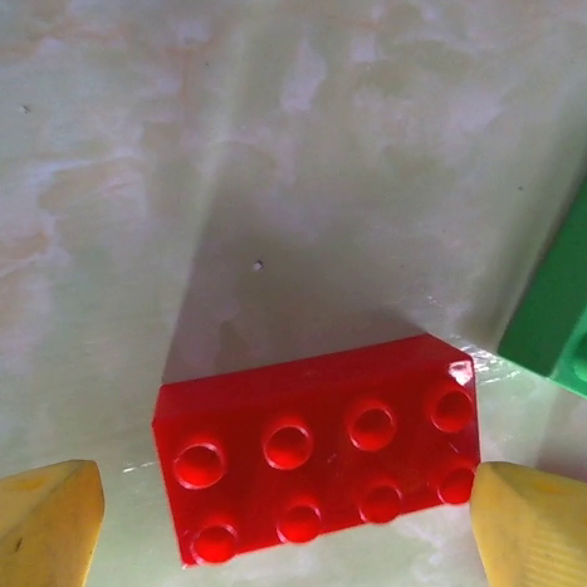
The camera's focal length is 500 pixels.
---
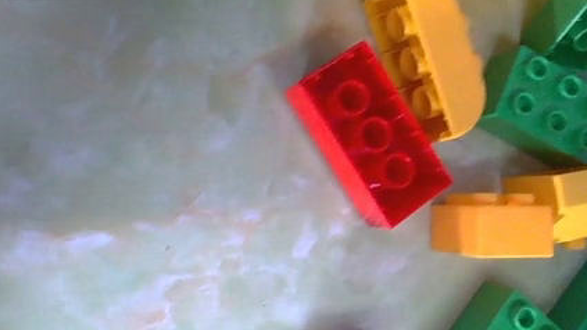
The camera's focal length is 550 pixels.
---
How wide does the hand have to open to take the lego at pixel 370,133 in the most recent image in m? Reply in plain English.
Probably around 0.036 meters.
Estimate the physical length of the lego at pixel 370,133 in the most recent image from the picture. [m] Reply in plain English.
Roughly 0.064 meters at its longest.
